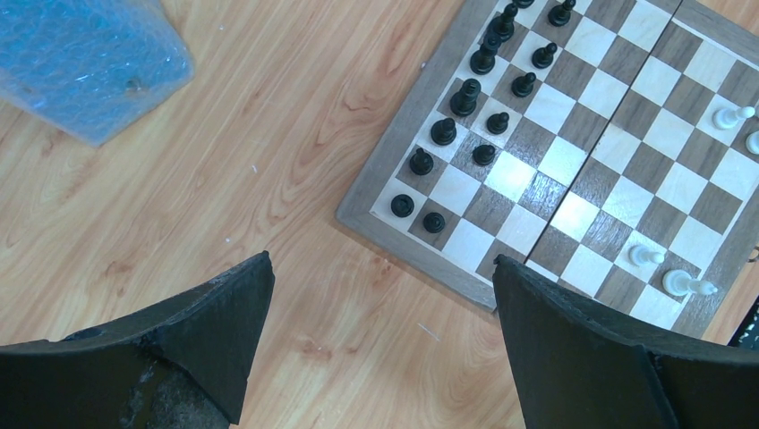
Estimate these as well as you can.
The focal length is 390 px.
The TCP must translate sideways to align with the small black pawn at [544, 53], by 117 mm right.
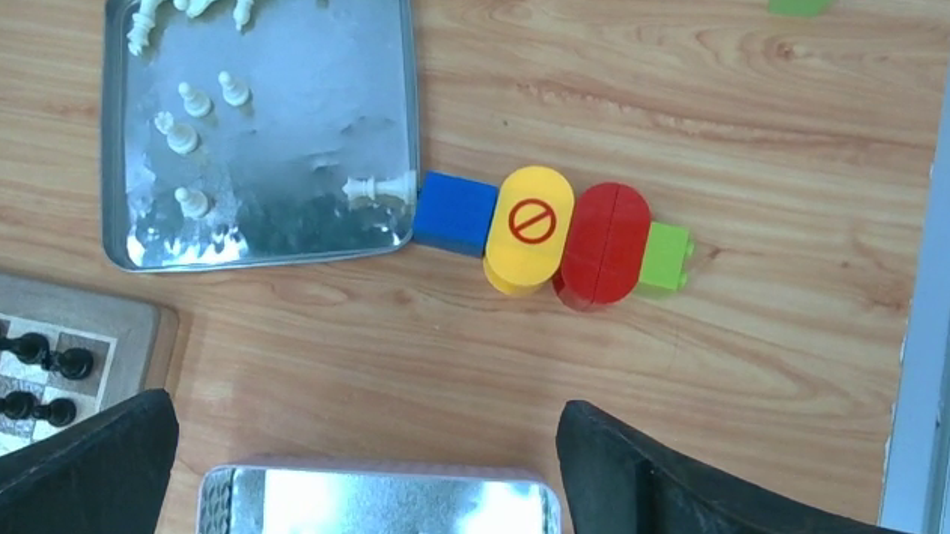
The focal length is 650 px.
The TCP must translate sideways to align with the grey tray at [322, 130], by 34 mm left.
